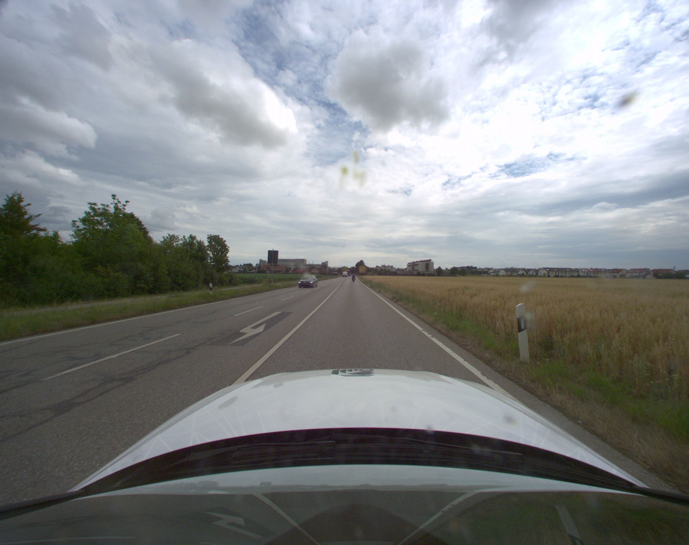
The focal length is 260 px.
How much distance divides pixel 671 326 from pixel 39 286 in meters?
23.1

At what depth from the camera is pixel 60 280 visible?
14393 millimetres

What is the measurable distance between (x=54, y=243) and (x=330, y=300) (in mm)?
19705

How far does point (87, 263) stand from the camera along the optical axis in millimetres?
19562

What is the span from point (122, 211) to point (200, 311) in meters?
14.0

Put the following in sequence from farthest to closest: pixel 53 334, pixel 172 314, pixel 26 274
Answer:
pixel 26 274, pixel 172 314, pixel 53 334

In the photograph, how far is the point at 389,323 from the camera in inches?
320

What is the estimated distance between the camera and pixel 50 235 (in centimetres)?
1797

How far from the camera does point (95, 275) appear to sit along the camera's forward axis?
1741 cm

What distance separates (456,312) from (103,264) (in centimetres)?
2339

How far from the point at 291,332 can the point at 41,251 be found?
1641cm

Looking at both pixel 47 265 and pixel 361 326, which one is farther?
pixel 47 265

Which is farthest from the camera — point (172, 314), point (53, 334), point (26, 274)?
point (26, 274)

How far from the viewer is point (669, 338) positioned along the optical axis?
372cm

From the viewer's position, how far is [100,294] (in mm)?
16435

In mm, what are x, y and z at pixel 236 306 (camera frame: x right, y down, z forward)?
(-5690, 1755, 13060)

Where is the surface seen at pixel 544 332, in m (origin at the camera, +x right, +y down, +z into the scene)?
(4.24, 1.31, 5.60)

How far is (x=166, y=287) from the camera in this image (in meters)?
21.5

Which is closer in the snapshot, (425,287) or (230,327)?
(230,327)

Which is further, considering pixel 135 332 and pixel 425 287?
pixel 425 287

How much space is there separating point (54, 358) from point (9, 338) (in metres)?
3.12

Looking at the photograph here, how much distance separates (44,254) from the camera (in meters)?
13.8

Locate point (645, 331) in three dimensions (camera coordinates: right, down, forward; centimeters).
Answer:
(455, 91, 396)
